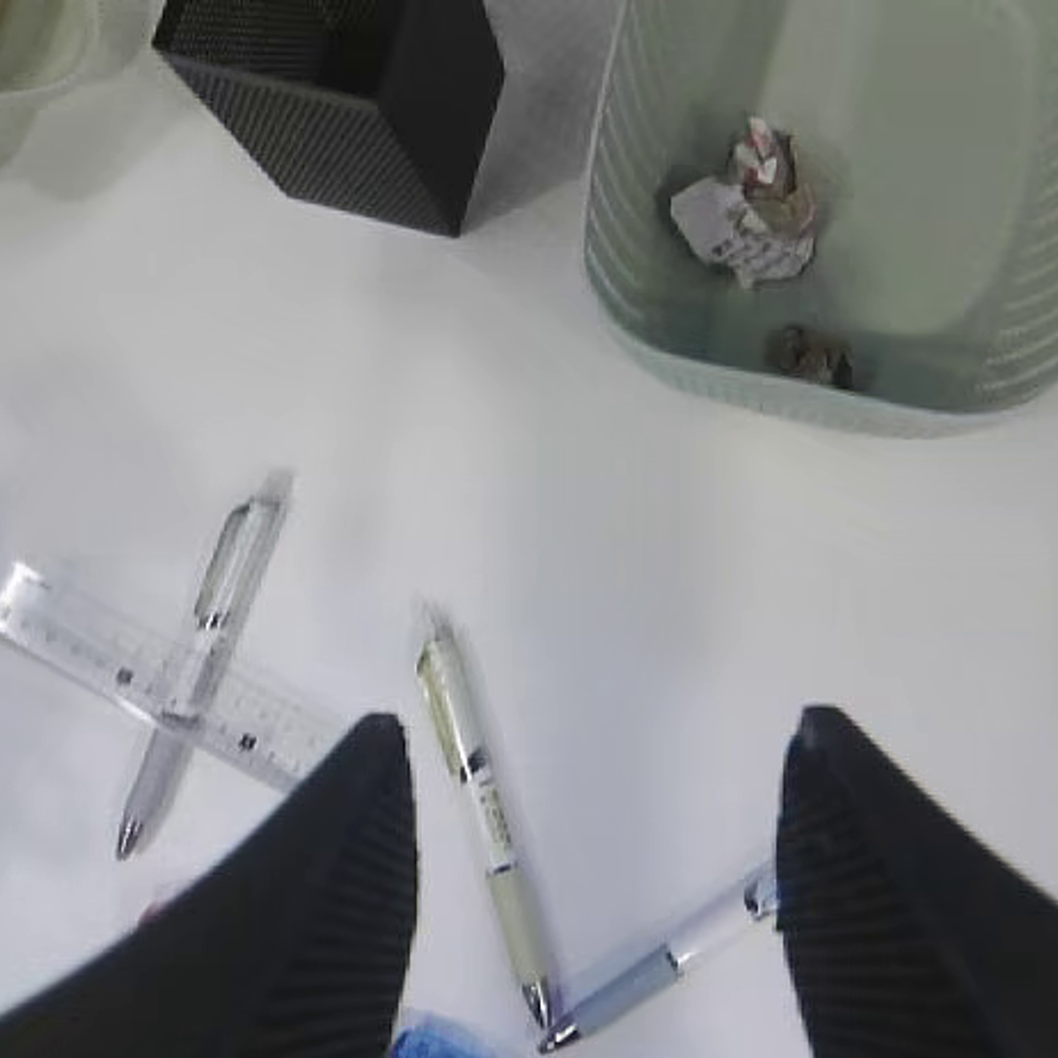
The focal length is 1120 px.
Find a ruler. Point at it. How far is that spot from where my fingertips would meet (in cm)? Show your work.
Where the fingertips would meet: at (591, 741), depth ≈ 12.1 cm
Ruler: at (273, 738), depth ≈ 40.7 cm
Ahead = object depth - fingertip depth = 40.7 - 12.1 = 28.6 cm
Right of the fingertips ≈ -11.7 cm
Down from the fingertips ≈ 5.9 cm
Straight-line distance = √(ahead² + right² + down²) = √(28.6² + (-11.7)² + 5.9²) = 31.5 cm
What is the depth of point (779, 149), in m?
0.395
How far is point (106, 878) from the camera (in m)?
0.409
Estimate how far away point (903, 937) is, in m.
0.081
